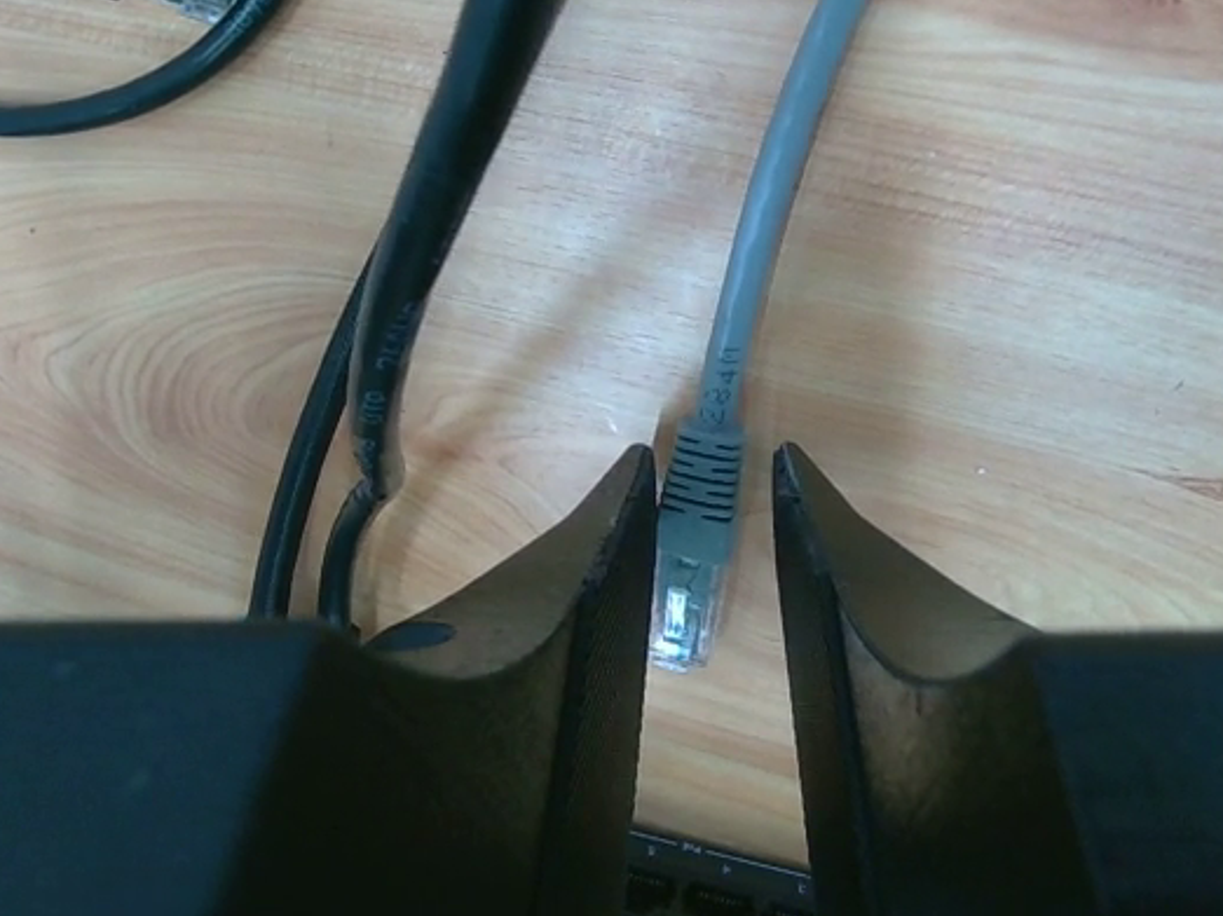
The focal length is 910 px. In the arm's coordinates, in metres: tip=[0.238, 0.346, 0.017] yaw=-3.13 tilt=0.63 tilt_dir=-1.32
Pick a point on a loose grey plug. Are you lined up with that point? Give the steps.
Loose grey plug: pixel (694, 584)
Going straight down, the gripper lands at: (716, 480)
Error right in the image ≈ -0.002 m
Error up in the image ≈ -0.015 m
Image right, in the arm's axes = (cos(yaw), sin(yaw)) = (cos(-3.13), sin(-3.13)) = (-1.000, -0.012)
Image up, in the arm's axes = (-sin(yaw), cos(yaw)) = (0.012, -1.000)
Move = error right × image right + error up × image up = -0.002 × (-1.000, -0.012) + (-0.015) × (0.012, -1.000) = (0.002, 0.015) m
New position = tip + move = (0.238, 0.346) + (0.002, 0.015) = (0.240, 0.361) m
Length of the move = √(0.002² + 0.015²) = 0.015 m
Lined up (within 0.02 m)? 0.015 < 0.02, so yes
